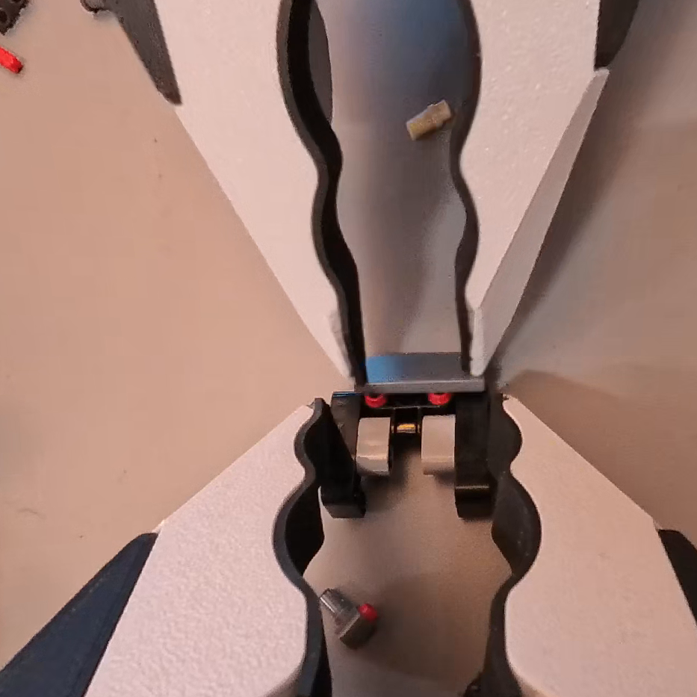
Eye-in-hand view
the tan pin at (429, 120) ↔ the point at (546, 623) distance - 5.6 in
further back: the panel at (417, 370) or the tan pin at (429, 120) - The tan pin
the red pin at (369, 614) distance from viewpoint - 5.3 in
the small black sub-assembly at (409, 442) distance from viewpoint - 6.0 in
viewer distance to the point at (344, 439) - 5.8 in
the point at (156, 54)/the point at (546, 623) closer to camera - The point at (546, 623)
farther one between the point at (477, 132) and the point at (22, 175) - The point at (22, 175)
closer one (the point at (565, 392), the point at (57, 471)) - The point at (565, 392)
